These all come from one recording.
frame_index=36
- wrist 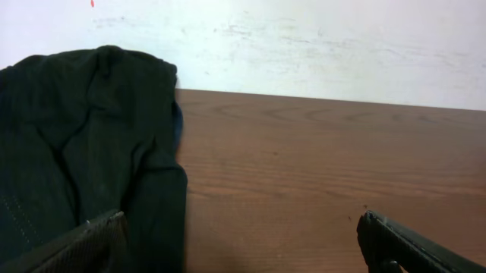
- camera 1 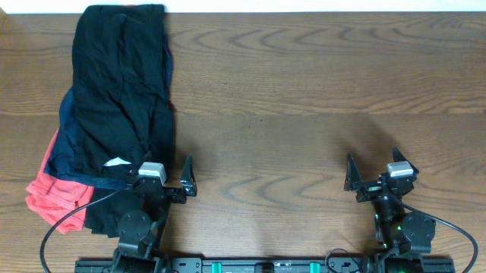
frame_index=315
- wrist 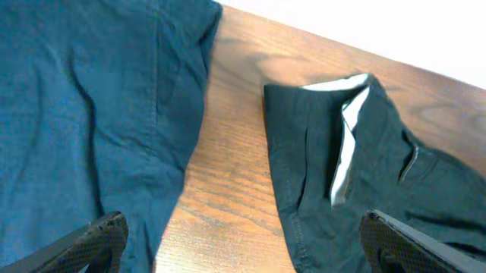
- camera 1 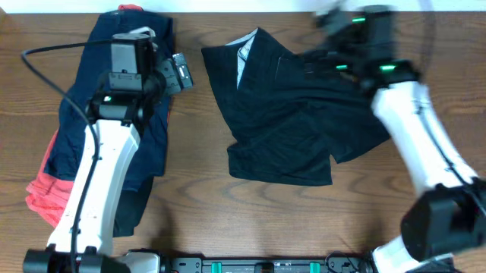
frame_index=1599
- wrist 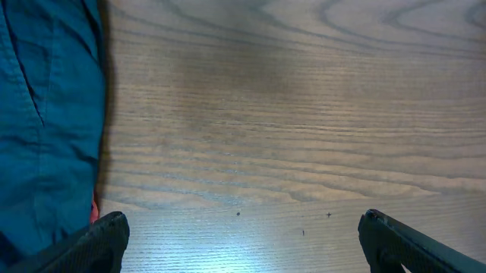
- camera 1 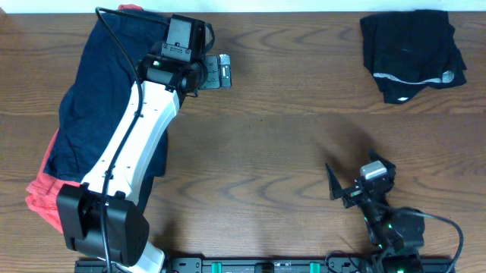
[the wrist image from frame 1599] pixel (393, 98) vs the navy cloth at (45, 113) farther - pixel (393, 98)
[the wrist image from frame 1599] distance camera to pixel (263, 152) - 11.7 inches
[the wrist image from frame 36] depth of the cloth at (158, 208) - 10.6 inches
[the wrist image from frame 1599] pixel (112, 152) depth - 10.6 inches
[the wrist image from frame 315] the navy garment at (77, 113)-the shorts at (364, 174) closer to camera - the navy garment
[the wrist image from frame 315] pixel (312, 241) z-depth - 13.0 inches
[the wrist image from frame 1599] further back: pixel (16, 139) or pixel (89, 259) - pixel (16, 139)
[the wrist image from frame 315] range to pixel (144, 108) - 11.0 inches
